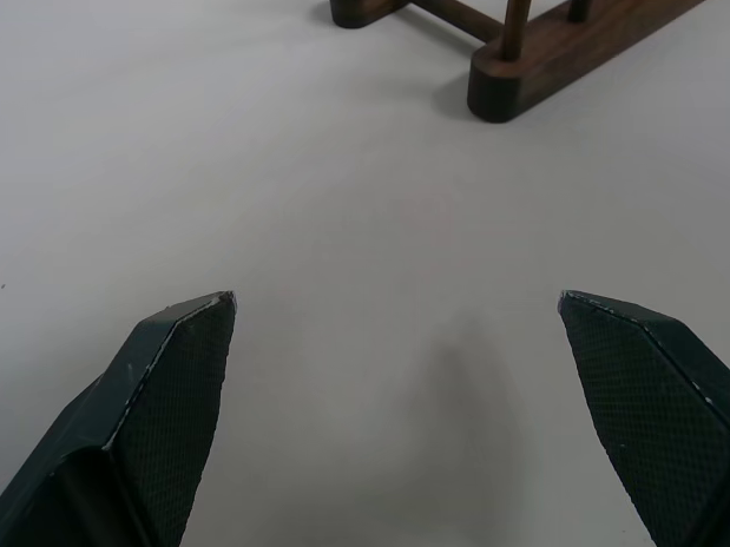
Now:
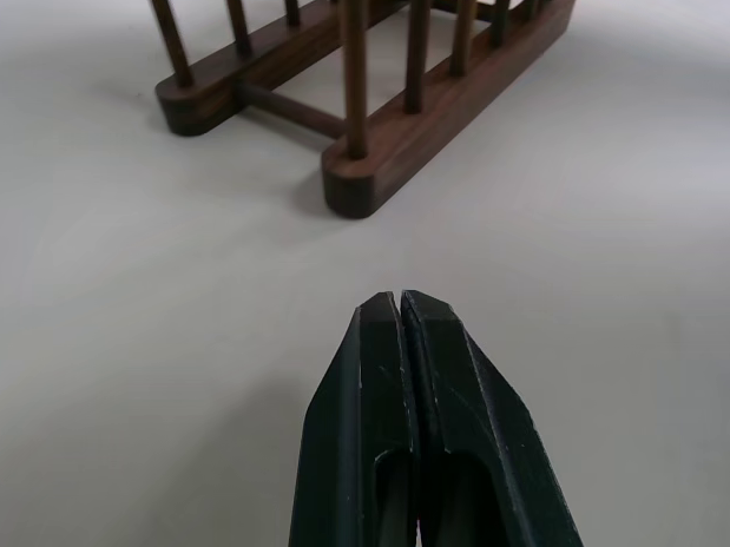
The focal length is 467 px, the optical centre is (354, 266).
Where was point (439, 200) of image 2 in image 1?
[583, 115]
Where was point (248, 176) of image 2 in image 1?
[399, 72]
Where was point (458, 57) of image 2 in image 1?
out of view
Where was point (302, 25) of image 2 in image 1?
out of view
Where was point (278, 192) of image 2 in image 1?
[426, 89]
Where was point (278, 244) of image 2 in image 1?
[421, 135]
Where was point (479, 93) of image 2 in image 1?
[651, 8]
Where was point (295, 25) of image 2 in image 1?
out of view
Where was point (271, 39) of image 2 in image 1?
out of view
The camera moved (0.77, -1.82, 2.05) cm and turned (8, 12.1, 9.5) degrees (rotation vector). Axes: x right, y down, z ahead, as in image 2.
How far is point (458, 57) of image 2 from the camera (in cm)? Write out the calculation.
Match in image 1: out of view, so can't triangulate
Depth ≈ 20.0 cm
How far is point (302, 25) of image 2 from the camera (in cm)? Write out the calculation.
Match in image 1: out of view, so can't triangulate
Depth ≈ 24.5 cm
